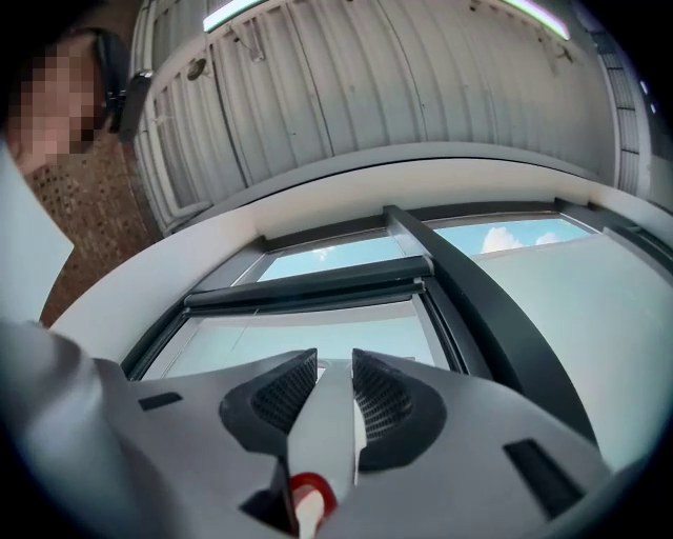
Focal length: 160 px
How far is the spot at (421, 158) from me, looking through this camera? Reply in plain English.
Along the camera's viewing axis, the spot at (421, 158) is 33.4 inches out.
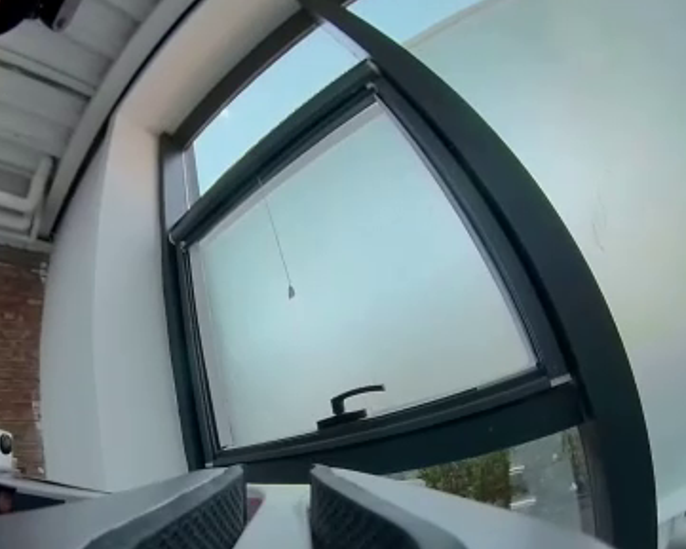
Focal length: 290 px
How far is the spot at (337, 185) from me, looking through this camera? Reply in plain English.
Along the camera's viewing axis, the spot at (337, 185) is 31.2 inches out.
